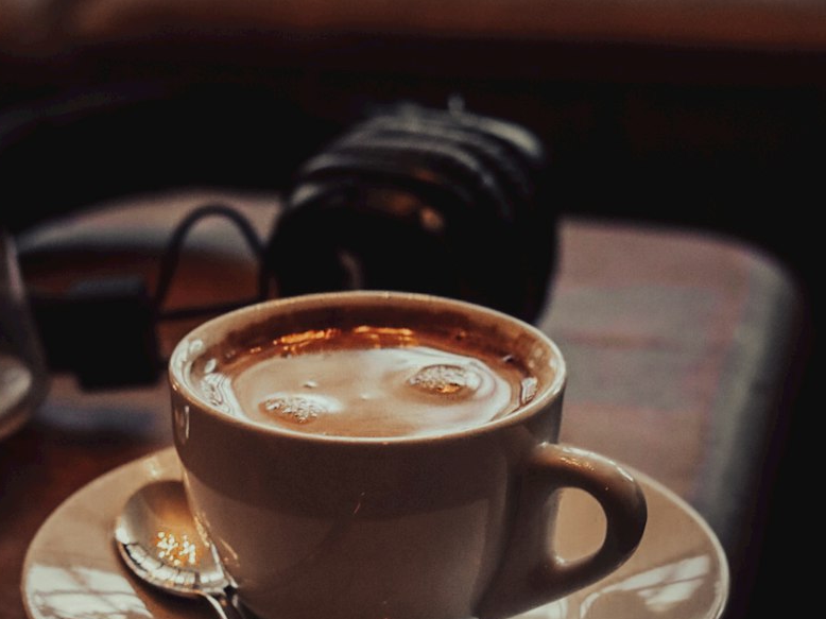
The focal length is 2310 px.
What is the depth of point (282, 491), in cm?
48.4
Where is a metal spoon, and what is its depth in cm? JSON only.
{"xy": [204, 578], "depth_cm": 52.4}
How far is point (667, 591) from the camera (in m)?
0.514
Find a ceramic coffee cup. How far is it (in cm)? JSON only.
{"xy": [383, 467], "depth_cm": 47.6}
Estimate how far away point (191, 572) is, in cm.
52.7
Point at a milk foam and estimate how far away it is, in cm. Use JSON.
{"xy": [363, 384], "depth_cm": 51.8}
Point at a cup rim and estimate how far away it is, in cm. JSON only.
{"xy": [358, 295], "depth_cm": 54.7}
